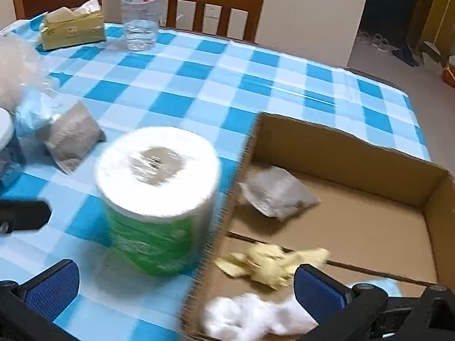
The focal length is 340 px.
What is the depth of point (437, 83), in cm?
241.7
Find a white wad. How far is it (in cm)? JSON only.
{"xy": [252, 318], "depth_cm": 24.1}
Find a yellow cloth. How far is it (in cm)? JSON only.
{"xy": [272, 261], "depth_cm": 28.3}
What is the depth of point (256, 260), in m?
0.285
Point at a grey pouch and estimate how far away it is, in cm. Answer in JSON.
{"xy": [278, 191], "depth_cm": 32.2}
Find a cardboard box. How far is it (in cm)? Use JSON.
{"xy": [440, 189], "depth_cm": 32.4}
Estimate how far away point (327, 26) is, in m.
1.821
